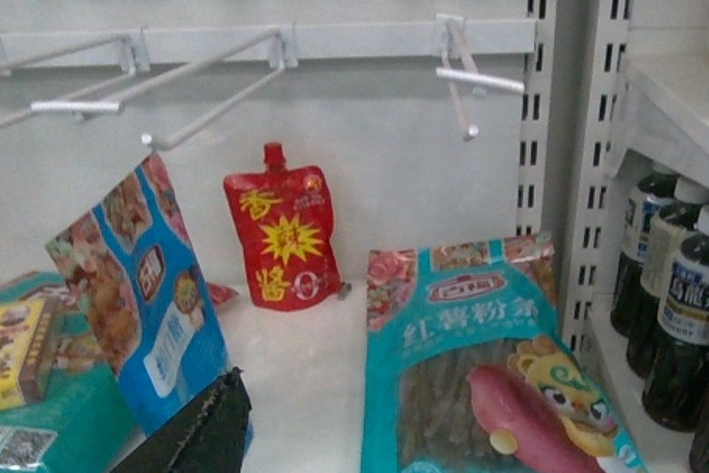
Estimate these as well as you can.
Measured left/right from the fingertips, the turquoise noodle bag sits three centimetres to the right.
